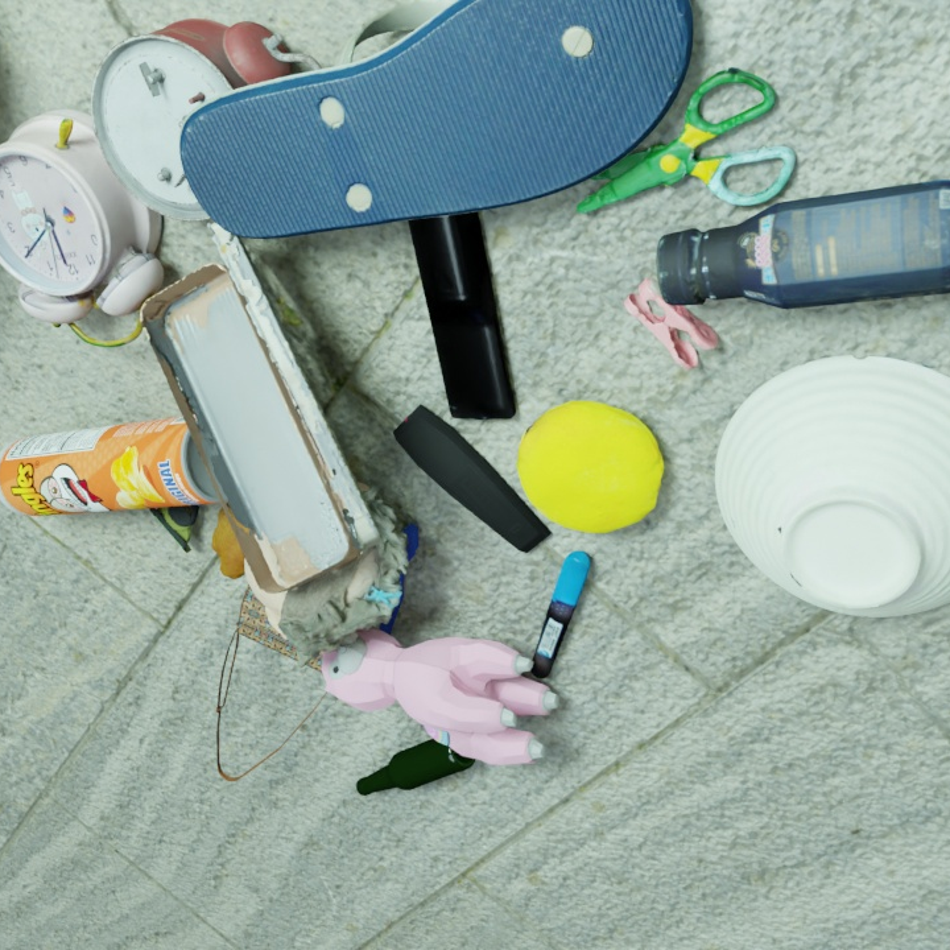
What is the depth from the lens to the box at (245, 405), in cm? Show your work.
Opposite edges: (210, 223), (362, 550)
Physical span across the line of sight: about 22.5 cm
Span in the image = sqrt((362 - 210)^2 + (550 - 223)^2) = 361 px
Focal length: about 1210 px
Distance from the camera = focal length * physical span / span in the image = 1210 * 22.5 / 361 = 75.4 cm
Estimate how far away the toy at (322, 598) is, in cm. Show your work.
Opposite edges: (249, 635), (407, 517)
Physical span across the line of sight: about 14.0 cm
Span in the image = sqrt((407 - 249)^2 + (635 - 517)^2) = 197 px
Distance from the camera = focal length * physical span / span in the image = 1210 * 14.0 / 197 = 86.0 cm
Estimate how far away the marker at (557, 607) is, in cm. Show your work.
Opposite edges: (582, 550), (539, 678)
Physical span across the line of sight: about 9.4 cm
Span in the image = sqrt((582 - 539)^2 + (678 - 550)^2) = 135 px
Distance from the camera = focal length * physical span / span in the image = 1210 * 9.4 / 135 = 84.3 cm
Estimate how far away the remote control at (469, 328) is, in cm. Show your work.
Opposite edges: (443, 216), (488, 419)
Physical span across the line of sight: about 12.9 cm
Span in the image = sqrt((488 - 443)^2 + (419 - 216)^2) = 208 px
Distance from the camera = focal length * physical span / span in the image = 1210 * 12.9 / 208 = 75.0 cm
